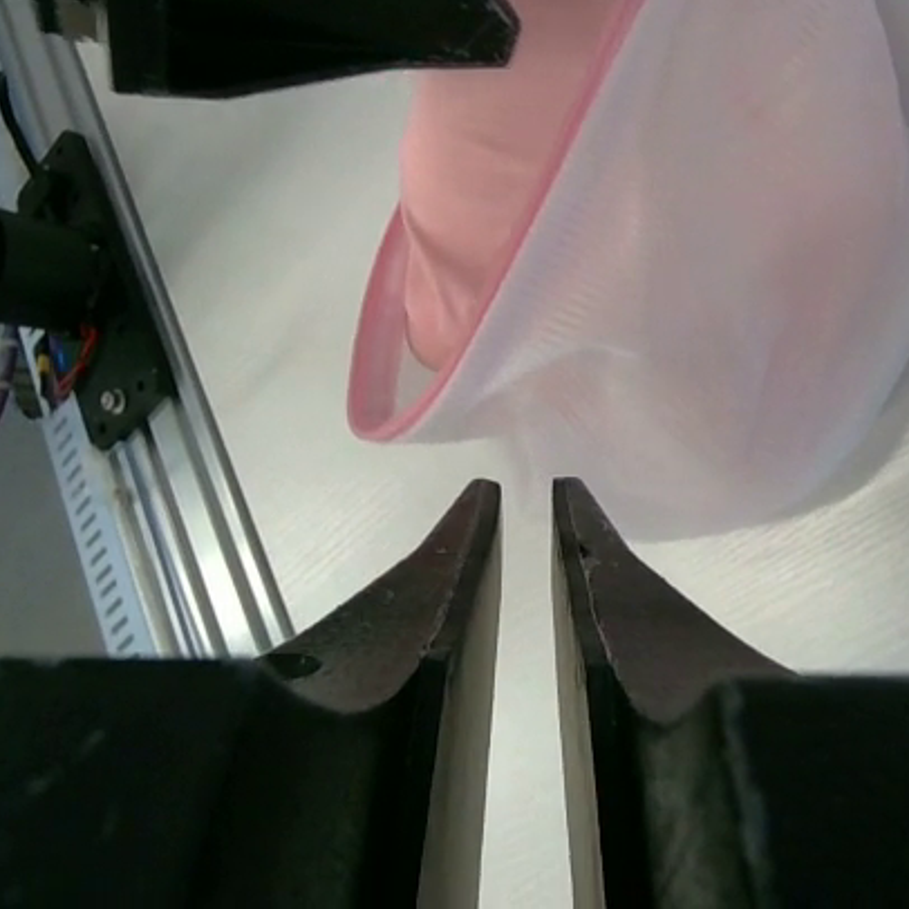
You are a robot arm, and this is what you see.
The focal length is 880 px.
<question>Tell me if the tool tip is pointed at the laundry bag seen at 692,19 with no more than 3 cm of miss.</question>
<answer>no</answer>
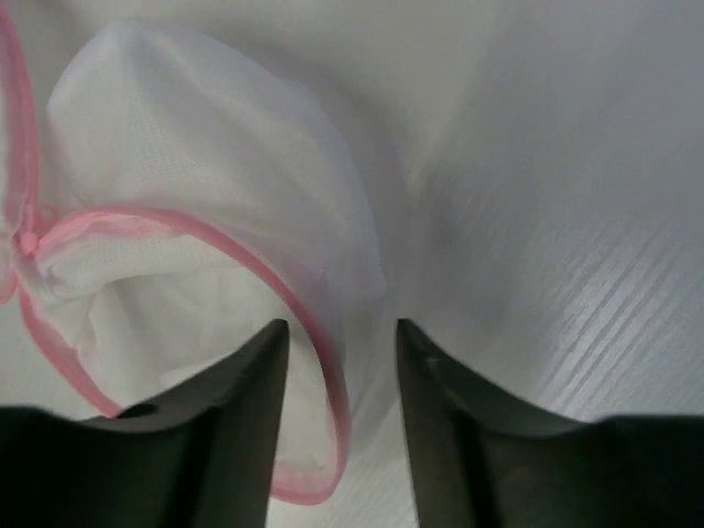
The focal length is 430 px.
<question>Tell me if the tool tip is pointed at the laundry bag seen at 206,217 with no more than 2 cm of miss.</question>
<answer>no</answer>
